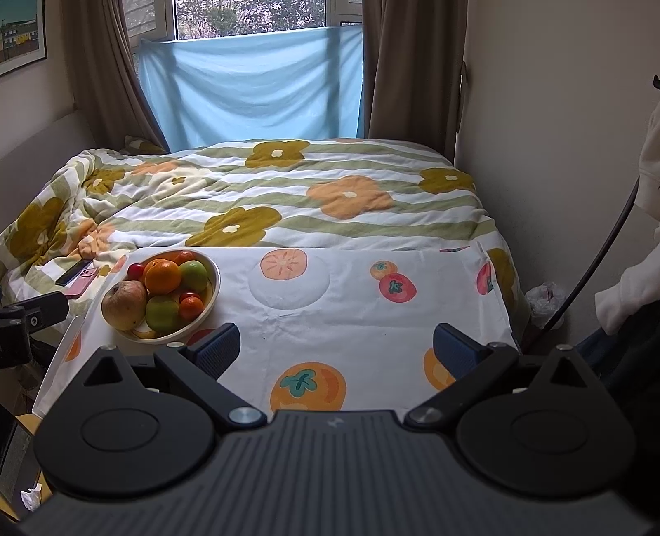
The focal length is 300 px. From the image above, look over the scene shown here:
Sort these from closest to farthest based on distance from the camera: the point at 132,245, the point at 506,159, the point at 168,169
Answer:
1. the point at 132,245
2. the point at 506,159
3. the point at 168,169

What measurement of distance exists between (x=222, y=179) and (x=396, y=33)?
3.469 feet

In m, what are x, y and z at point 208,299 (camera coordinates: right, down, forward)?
(-0.194, 0.072, 0.450)

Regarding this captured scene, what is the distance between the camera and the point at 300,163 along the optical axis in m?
1.231

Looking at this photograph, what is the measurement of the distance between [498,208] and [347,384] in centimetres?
109.7

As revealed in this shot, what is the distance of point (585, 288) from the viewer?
0.659 m

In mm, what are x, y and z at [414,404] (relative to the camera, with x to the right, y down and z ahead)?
(99, 185, 336)

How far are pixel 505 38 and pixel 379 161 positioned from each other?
78.1 centimetres

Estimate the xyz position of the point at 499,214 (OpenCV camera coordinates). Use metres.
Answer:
(0.694, -0.163, 1.145)

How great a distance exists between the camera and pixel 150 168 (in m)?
1.199

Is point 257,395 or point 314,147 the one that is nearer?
point 257,395

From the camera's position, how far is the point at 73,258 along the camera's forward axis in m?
0.808

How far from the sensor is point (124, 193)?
1076 millimetres

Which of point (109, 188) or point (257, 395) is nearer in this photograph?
point (257, 395)

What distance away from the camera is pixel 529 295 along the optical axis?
0.819m

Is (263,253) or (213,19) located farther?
(213,19)

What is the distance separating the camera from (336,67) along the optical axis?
1.452m

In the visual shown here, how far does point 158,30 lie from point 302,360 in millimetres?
1877

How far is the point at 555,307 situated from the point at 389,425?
0.966m

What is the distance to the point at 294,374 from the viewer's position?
1.217 feet

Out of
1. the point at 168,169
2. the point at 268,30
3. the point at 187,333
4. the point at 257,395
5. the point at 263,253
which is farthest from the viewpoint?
the point at 268,30

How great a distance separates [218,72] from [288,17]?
496 millimetres

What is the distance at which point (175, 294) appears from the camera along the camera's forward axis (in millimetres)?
424
